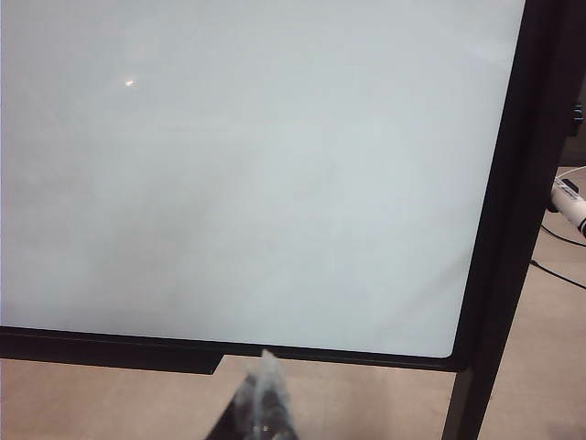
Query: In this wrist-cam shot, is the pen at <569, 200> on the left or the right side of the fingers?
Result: I'm going with right.
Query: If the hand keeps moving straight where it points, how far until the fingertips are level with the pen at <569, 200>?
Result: Estimated 0.168 meters.
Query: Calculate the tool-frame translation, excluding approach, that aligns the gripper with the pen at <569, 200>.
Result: Move 0.174 meters right and 0.044 meters down.
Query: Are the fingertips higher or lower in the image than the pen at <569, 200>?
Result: The fingertips are lower in the image.
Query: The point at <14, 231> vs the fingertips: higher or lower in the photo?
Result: The point at <14, 231> is higher in the photo.
